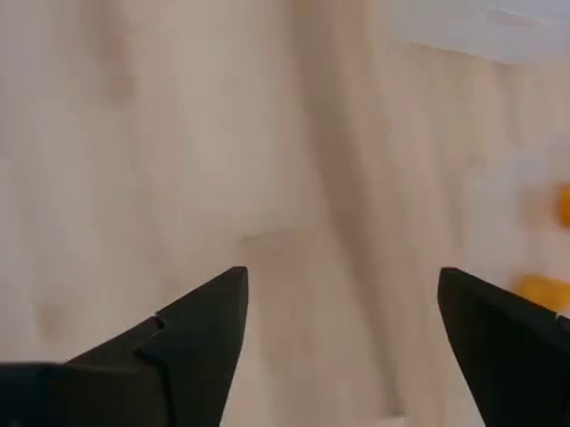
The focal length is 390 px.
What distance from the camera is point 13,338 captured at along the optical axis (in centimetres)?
27.0

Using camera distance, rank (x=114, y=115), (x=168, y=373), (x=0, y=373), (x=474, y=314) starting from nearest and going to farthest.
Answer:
1. (x=0, y=373)
2. (x=168, y=373)
3. (x=474, y=314)
4. (x=114, y=115)

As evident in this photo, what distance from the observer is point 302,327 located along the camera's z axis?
10.67 inches

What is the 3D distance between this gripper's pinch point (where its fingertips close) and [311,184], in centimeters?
16.5

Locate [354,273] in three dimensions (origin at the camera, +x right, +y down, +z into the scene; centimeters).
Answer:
(5.0, 4.2, 27.0)

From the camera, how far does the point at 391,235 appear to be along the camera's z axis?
0.886 feet

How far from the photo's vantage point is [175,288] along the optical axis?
0.884 ft

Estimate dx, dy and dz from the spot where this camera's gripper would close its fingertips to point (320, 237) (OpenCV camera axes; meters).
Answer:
(0.007, -0.002, 0.162)

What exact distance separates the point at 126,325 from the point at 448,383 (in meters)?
0.233

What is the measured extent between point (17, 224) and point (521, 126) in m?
0.357

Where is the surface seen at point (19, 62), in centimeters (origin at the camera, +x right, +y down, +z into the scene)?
(-17.4, -10.0, 26.6)

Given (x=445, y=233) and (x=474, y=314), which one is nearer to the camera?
(x=474, y=314)

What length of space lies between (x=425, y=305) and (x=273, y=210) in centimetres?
12.9

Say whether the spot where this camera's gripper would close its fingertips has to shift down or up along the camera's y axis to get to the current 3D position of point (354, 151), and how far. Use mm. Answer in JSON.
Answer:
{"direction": "up", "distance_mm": 63}

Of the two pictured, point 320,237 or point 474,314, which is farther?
point 320,237

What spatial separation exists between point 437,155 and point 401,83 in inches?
2.25

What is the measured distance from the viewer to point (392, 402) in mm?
273

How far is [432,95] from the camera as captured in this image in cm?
26.8

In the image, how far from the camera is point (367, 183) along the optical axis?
26.9cm

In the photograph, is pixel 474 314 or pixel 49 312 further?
pixel 49 312

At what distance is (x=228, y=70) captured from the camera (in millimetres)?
266

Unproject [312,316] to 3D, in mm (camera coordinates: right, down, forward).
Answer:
(20, 72, 271)

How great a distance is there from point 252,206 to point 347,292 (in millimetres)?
90

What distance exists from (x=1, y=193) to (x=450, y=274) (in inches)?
11.31

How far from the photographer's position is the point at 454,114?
10.54 inches

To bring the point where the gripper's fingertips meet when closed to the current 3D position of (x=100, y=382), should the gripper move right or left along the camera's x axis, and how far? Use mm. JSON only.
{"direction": "left", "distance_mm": 40}

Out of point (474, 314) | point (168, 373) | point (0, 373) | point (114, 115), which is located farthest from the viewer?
point (114, 115)
